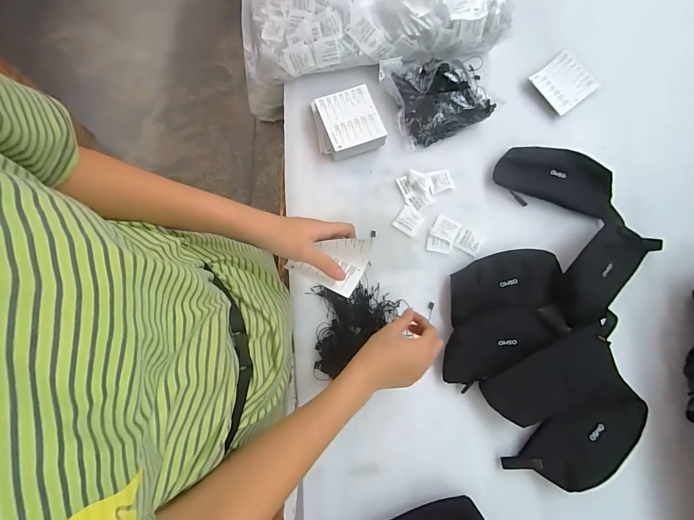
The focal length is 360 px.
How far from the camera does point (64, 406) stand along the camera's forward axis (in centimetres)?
18.1

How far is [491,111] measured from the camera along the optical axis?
24.36 inches

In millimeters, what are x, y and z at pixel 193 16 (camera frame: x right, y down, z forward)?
(-745, -1181, 1746)

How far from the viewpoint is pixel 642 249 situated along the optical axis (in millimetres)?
573

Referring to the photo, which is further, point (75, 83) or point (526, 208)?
point (75, 83)

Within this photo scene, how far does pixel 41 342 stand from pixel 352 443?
0.450m

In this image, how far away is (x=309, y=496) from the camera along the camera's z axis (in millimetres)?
501

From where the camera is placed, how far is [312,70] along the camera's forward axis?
2.012ft

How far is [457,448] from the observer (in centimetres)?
50.2

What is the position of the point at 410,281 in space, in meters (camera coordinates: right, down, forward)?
(0.101, 0.034, 0.570)

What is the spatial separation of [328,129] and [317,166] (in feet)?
0.203

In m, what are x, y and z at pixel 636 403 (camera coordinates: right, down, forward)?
(0.409, 0.203, 0.508)

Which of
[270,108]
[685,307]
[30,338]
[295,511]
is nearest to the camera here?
[30,338]

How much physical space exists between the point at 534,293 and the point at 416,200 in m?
0.232

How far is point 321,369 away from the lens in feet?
1.742

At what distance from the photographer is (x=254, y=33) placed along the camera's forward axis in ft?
2.037

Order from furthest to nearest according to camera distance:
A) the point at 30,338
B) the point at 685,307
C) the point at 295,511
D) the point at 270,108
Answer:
the point at 270,108
the point at 685,307
the point at 295,511
the point at 30,338

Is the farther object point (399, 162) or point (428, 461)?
point (399, 162)

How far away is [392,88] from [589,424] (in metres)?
0.593

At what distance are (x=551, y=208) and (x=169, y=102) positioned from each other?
61.23 inches

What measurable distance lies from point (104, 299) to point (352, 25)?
1.876 feet

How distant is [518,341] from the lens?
0.528 meters

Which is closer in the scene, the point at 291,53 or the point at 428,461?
the point at 428,461
